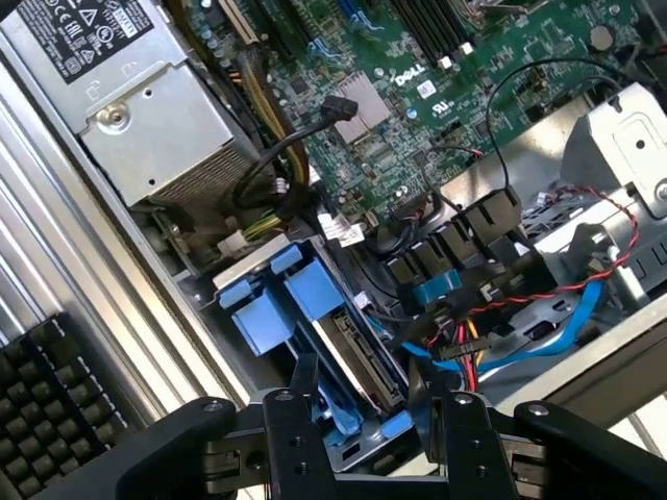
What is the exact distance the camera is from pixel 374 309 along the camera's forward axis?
27.3 centimetres

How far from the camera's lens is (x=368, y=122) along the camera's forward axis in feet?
1.10

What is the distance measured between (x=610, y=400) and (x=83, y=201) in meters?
0.41

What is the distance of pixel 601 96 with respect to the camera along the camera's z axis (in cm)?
35.7

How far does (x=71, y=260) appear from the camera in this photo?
36.6 cm

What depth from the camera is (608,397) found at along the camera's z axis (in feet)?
0.67

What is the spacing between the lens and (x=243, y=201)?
297 millimetres

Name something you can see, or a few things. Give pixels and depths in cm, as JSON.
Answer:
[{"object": "disk", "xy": [359, 359], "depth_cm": 22.1}]

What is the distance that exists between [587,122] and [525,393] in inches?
7.27

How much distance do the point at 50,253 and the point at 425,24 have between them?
0.38 meters

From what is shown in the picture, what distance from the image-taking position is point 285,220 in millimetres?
285

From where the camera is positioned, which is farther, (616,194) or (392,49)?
(392,49)

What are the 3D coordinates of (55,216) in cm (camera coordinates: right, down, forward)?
(-24.9, -3.4, 36.4)

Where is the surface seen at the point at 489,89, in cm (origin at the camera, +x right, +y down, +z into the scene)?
(13.3, -14.1, 34.6)

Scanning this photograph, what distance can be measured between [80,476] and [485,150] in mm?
352

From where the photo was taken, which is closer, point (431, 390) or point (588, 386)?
point (431, 390)

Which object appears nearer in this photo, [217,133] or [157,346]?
[217,133]

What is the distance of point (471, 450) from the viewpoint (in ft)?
0.27
